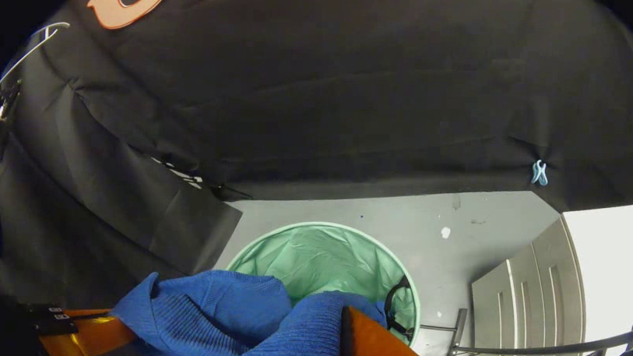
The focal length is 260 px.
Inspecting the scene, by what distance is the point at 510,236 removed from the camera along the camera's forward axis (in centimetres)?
98.1

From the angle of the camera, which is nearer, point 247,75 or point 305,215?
point 247,75

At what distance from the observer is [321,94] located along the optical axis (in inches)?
28.73

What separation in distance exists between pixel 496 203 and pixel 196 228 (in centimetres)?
156.0

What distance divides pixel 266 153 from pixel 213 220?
47.9 centimetres

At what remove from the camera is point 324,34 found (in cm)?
55.7

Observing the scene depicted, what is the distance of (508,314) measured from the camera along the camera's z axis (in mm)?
421

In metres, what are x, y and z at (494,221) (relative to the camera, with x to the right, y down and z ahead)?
(0.941, 0.231, 1.062)

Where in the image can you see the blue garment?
(266, 332)

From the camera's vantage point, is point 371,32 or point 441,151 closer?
point 371,32

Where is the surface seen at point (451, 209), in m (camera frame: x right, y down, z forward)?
(0.712, 0.169, 1.169)

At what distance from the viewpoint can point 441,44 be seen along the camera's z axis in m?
0.565

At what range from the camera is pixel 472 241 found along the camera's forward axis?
3.351 ft

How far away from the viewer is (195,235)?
3.386 ft

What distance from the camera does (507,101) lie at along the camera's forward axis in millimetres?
697

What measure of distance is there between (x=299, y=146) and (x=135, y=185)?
0.667 metres

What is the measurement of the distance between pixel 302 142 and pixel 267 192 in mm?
387
